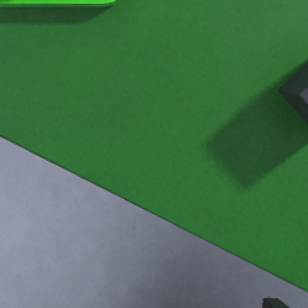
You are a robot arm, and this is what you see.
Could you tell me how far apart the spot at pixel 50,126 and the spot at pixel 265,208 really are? 167 millimeters
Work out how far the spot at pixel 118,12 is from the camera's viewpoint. 310 millimeters
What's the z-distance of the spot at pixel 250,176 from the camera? 335 millimeters
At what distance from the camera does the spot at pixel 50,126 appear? 324 millimeters
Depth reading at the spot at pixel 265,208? 340 millimeters
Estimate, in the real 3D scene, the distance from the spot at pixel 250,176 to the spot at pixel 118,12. 146 millimeters
